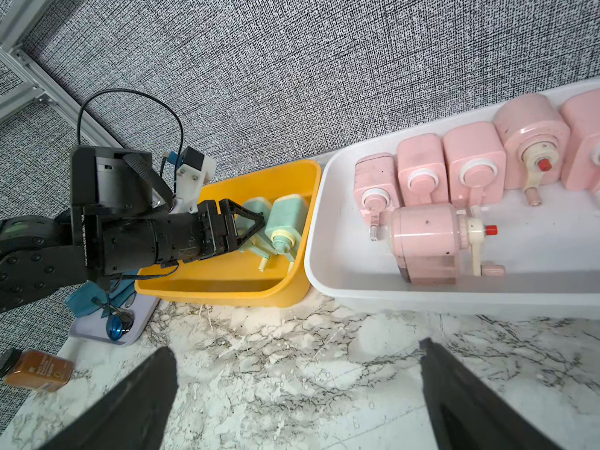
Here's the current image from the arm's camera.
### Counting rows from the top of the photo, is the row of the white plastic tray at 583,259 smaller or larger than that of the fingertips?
smaller

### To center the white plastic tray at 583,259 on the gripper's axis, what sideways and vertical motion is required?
right 28.0cm / down 5.6cm

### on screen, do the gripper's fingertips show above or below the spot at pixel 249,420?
above

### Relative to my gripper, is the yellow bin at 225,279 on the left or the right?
left

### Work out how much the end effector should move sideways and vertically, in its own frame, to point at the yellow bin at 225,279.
left 14.0cm / down 22.2cm

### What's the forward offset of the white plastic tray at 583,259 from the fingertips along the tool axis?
14.5cm

